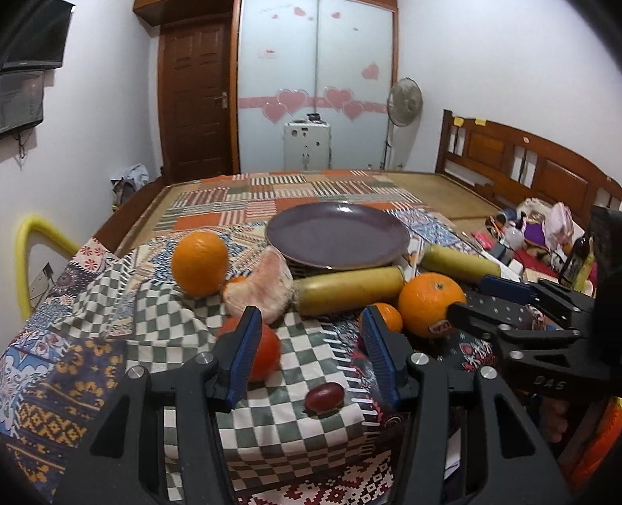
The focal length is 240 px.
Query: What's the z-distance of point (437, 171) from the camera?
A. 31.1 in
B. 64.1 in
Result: B
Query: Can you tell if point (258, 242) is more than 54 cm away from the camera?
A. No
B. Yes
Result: A
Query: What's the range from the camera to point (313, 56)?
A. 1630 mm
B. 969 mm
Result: A
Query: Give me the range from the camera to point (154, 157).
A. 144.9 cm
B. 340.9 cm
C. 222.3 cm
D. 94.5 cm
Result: C
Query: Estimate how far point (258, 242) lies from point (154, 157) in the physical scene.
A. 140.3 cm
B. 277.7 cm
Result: B
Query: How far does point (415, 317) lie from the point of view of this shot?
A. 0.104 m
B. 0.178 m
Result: B
